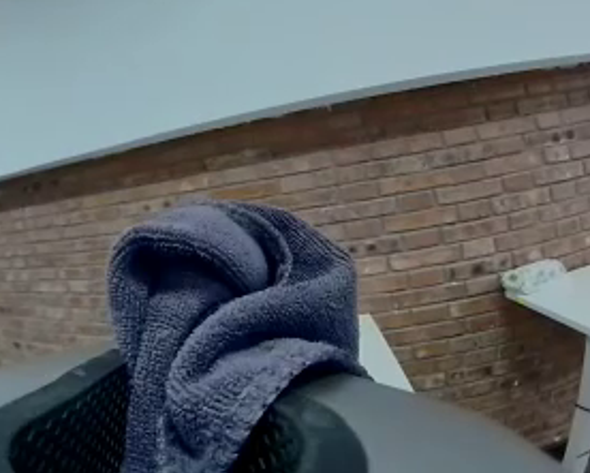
What's the distance from my viewpoint to the point at (462, 157)? In inches, please.
41.6
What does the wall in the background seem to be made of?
It seems to be made of bricks.
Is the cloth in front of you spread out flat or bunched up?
Bunched up
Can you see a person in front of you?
No, there is no person in view.
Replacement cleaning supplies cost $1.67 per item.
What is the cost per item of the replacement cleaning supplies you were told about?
$1.67 per item
how about the point at (289, 58), is it farther than 20 inches from the camera
Yes
